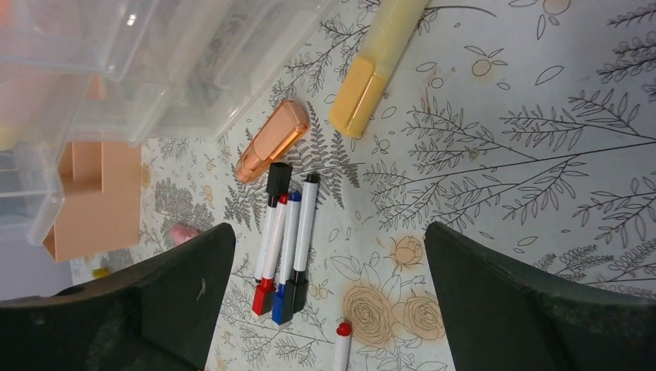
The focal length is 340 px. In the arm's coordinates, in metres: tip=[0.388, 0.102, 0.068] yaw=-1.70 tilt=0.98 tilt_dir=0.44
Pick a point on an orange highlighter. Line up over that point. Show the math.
Orange highlighter: at (283, 129)
Going straight down, the gripper lands at: (398, 211)
Error right in the image ≈ -0.080 m
Error up in the image ≈ 0.052 m
Image right, in the arm's axes = (cos(yaw), sin(yaw)) = (cos(-1.70), sin(-1.70)) = (-0.129, -0.992)
Image up, in the arm's axes = (-sin(yaw), cos(yaw)) = (0.992, -0.129)
Move = error right · image right + error up · image up = -0.080 · (-0.129, -0.992) + 0.052 · (0.992, -0.129) = (0.062, 0.073) m
Goal = tip + move = (0.388, 0.102) + (0.062, 0.073) = (0.450, 0.175) m
Length of the move = √(0.062² + 0.073²) = 0.096 m
Lined up to begin with (within 0.02 m)? 0.096 ≥ 0.02, so no
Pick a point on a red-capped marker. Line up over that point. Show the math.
Red-capped marker: at (343, 343)
Going straight down, the gripper lands at: (398, 211)
Error right in the image ≈ -0.036 m
Error up in the image ≈ -0.093 m
Image right, in the arm's axes = (cos(yaw), sin(yaw)) = (cos(-1.70), sin(-1.70)) = (-0.129, -0.992)
Image up, in the arm's axes = (-sin(yaw), cos(yaw)) = (0.992, -0.129)
Move = error right · image right + error up · image up = -0.036 · (-0.129, -0.992) + (-0.093) · (0.992, -0.129) = (-0.088, 0.048) m
Goal = tip + move = (0.388, 0.102) + (-0.088, 0.048) = (0.300, 0.150) m
Length of the move = √((-0.088)² + 0.048²) = 0.100 m
Lined up to begin with (within 0.02 m)? 0.100 ≥ 0.02, so no
